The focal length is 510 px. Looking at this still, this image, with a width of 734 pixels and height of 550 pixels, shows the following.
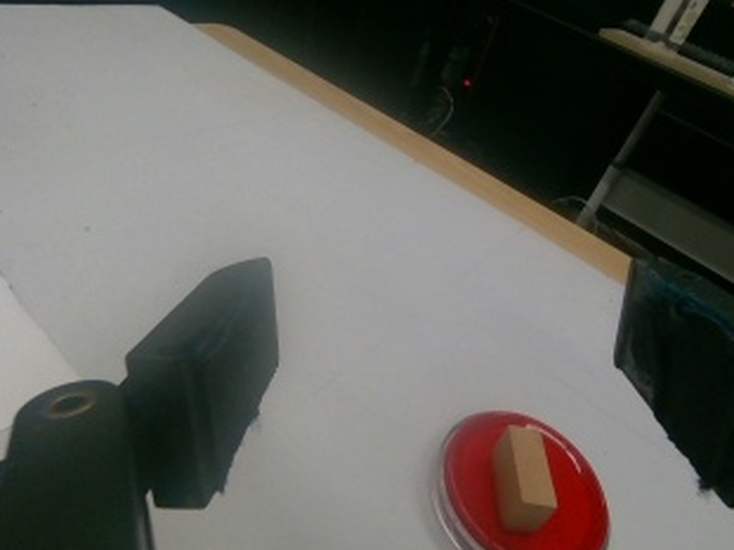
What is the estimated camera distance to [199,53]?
0.547m

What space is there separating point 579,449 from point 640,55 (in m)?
0.967

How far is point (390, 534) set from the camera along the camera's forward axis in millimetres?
206

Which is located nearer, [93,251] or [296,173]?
[93,251]

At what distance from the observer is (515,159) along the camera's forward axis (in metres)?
1.808

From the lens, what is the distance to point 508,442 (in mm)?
210

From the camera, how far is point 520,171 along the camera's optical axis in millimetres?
1813

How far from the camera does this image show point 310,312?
293 millimetres

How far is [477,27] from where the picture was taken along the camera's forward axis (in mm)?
1731

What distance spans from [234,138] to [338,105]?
192 mm

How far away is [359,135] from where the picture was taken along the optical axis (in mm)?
490

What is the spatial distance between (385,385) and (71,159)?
257 millimetres

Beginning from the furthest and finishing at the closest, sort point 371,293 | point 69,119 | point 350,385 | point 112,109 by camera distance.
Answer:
point 112,109 > point 69,119 > point 371,293 > point 350,385

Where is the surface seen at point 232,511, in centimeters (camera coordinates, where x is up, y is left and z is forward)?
(-9.1, 5.1, 20.0)

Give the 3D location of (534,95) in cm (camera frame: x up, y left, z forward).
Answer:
(60.2, -56.4, 167.9)

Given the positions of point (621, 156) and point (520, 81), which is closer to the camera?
point (621, 156)

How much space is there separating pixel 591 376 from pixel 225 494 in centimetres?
22.1

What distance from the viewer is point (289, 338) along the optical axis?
27.4 cm

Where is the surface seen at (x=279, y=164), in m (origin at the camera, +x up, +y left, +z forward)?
(0.088, 0.068, 0.413)

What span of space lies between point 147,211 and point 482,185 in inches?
12.72

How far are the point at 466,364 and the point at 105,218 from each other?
8.97 inches

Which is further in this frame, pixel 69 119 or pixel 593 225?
pixel 593 225

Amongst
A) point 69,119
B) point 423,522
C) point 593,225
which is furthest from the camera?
point 593,225
